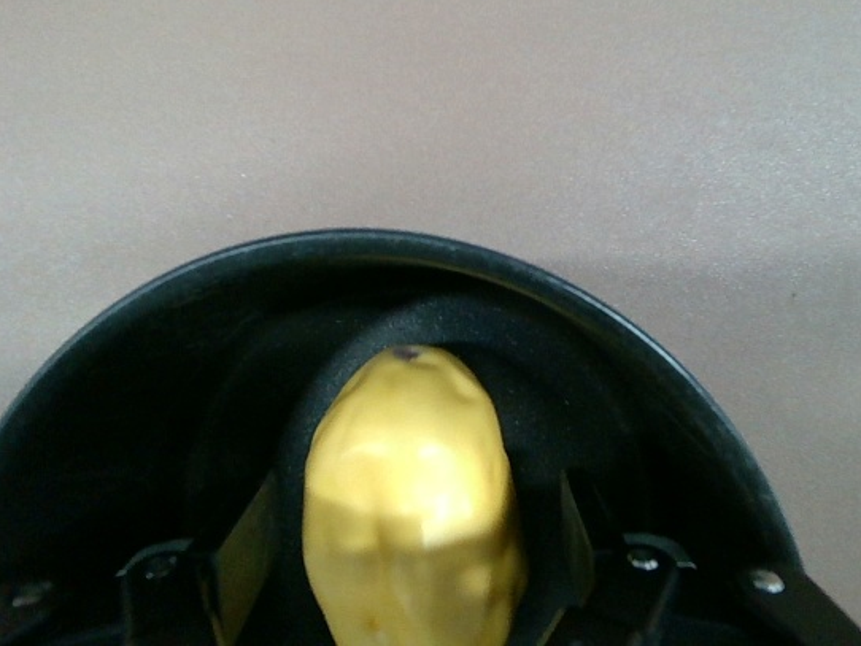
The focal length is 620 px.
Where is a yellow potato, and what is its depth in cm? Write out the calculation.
Position in the image: (412, 494)
Opposite edges: (304, 495), (513, 495)
Size in the image = 513 − 304 = 209 px
True size ≈ 5.1 cm
Depth = focal length × true size ÷ size in the image = 620 × 5.1 ÷ 209 = 15.1 cm
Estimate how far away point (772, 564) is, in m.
0.105
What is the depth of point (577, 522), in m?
0.130
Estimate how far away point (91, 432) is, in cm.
14.5
